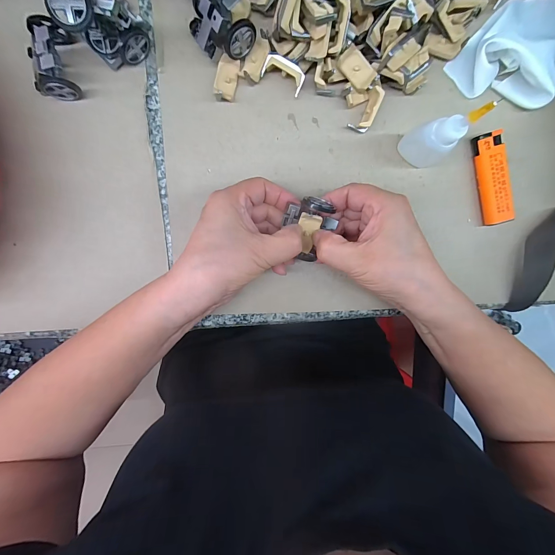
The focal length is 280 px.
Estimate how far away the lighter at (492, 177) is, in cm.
25.9
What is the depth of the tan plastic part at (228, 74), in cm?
24.1
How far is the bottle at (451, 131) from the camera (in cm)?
21.4
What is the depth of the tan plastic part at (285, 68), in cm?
23.9
